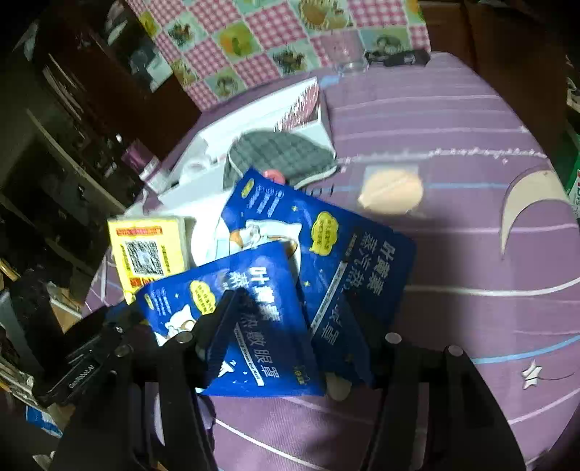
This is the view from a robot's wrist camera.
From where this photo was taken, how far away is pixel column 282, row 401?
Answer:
4.6 inches
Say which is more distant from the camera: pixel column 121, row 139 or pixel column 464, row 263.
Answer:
pixel column 121, row 139
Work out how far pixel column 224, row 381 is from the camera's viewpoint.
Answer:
4.8 inches
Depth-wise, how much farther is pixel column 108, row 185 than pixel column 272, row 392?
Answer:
67.0 inches
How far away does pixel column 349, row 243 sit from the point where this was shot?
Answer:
4.7 inches
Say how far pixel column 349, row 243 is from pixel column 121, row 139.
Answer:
18.4 inches
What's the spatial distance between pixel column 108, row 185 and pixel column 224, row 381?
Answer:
104.6 inches
